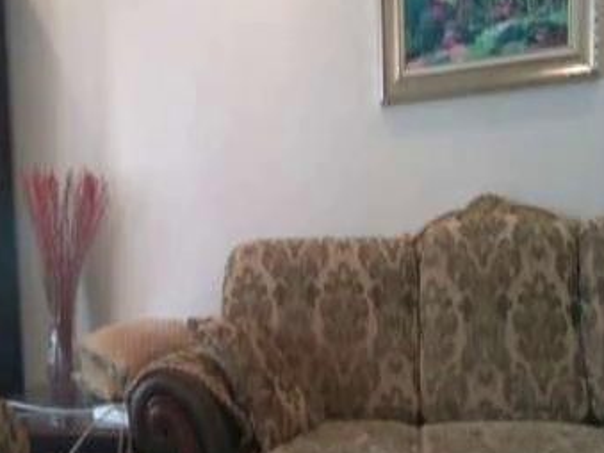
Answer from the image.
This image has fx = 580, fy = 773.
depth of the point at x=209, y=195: 264.1 cm
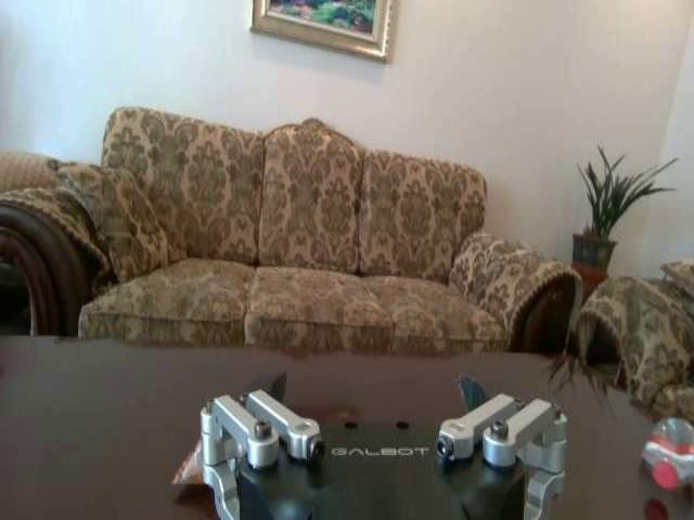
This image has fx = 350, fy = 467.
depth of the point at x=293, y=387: 76.4 cm
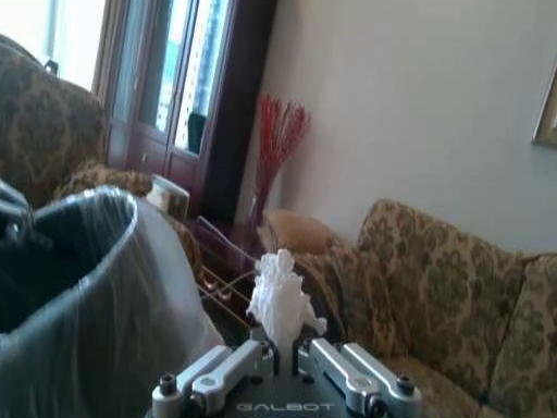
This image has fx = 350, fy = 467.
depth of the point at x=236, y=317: 176.8 cm
